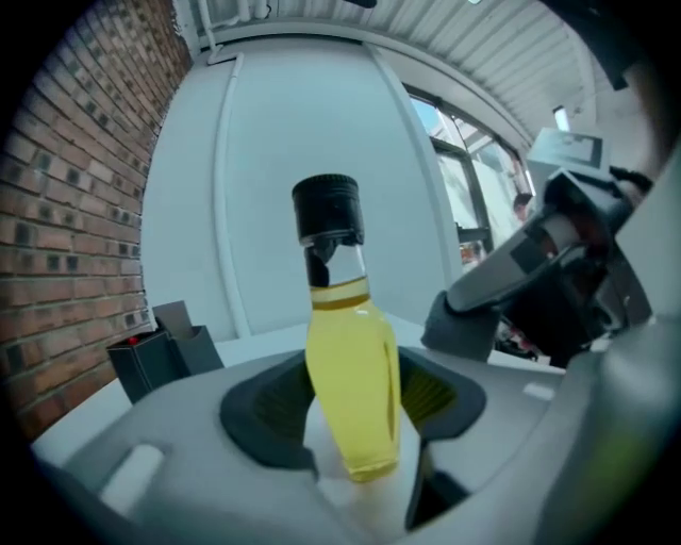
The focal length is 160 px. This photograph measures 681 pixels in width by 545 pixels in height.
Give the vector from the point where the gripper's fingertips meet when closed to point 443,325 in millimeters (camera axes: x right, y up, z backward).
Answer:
(70, 8, -4)

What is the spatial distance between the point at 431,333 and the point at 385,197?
0.594m

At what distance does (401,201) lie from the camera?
61.6 cm

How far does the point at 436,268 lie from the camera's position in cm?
65.8

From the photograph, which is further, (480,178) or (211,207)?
(480,178)

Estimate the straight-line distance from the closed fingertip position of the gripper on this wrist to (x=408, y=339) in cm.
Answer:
22.5

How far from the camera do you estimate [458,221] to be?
1.092 m

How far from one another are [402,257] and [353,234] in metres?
0.584

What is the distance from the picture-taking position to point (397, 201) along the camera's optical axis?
0.611 meters

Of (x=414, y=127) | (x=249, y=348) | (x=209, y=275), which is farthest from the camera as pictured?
(x=414, y=127)

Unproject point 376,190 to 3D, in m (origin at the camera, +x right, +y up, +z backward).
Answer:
(0.116, 0.314, -0.587)

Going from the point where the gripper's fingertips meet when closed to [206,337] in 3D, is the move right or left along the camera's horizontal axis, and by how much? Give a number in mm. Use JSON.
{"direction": "left", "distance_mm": 288}

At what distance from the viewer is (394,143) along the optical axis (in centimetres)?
61.6

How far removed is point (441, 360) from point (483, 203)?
178.2 centimetres

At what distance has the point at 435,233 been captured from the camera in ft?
2.164

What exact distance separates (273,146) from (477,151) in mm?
2161

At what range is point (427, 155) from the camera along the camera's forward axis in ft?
2.036

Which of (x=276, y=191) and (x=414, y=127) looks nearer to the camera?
(x=276, y=191)

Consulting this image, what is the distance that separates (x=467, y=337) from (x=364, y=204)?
0.560 metres

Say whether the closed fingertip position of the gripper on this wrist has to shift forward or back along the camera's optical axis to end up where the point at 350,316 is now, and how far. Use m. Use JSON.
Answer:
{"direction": "back", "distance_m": 0.037}

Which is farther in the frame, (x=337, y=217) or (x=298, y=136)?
(x=298, y=136)

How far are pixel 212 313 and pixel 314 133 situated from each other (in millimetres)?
766

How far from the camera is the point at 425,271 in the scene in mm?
641

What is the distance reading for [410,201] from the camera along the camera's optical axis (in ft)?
2.057

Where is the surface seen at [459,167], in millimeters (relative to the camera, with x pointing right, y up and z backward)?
(1018, 925, -1127)

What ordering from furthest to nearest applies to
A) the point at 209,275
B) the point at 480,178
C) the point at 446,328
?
the point at 480,178 > the point at 209,275 > the point at 446,328

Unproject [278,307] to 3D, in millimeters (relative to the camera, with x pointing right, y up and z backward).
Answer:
(-224, -123, -494)
